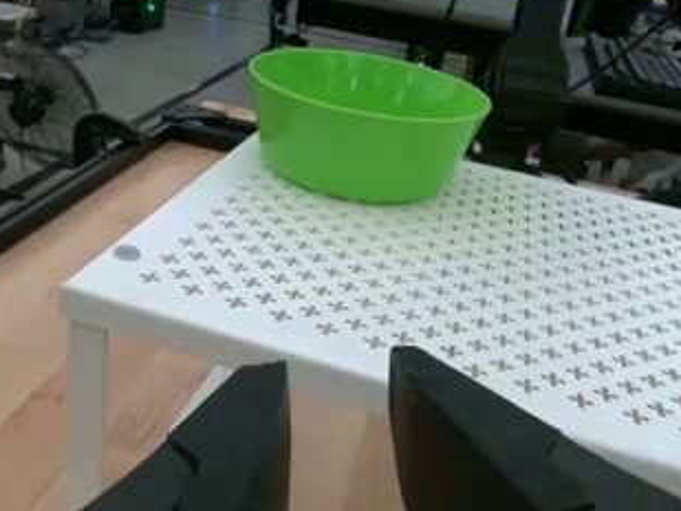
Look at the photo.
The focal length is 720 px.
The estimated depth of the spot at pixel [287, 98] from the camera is 12 in.
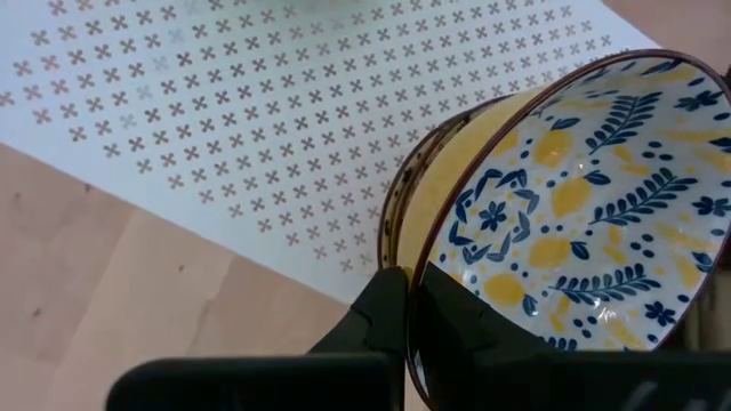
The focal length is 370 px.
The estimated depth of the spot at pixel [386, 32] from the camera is 9 in.
